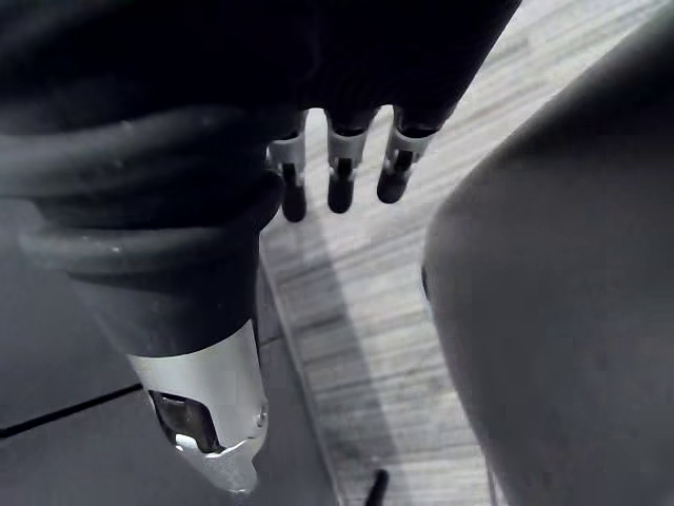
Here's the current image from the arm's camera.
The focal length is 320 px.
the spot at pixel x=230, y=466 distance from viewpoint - 9.5 centimetres
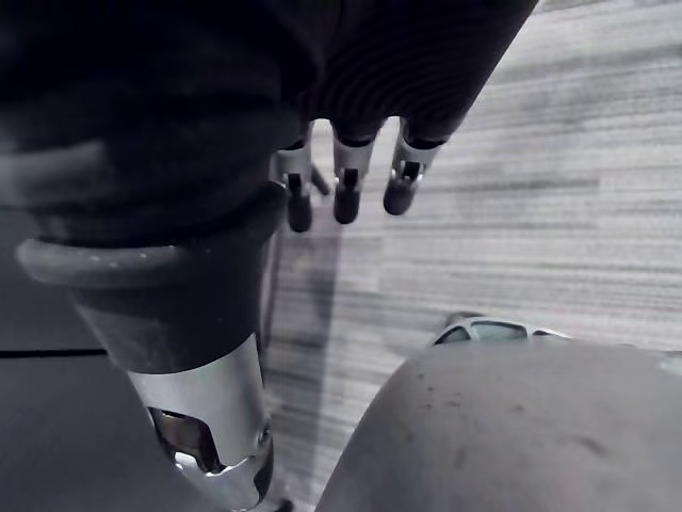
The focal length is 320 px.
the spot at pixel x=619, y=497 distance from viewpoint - 8.6 centimetres
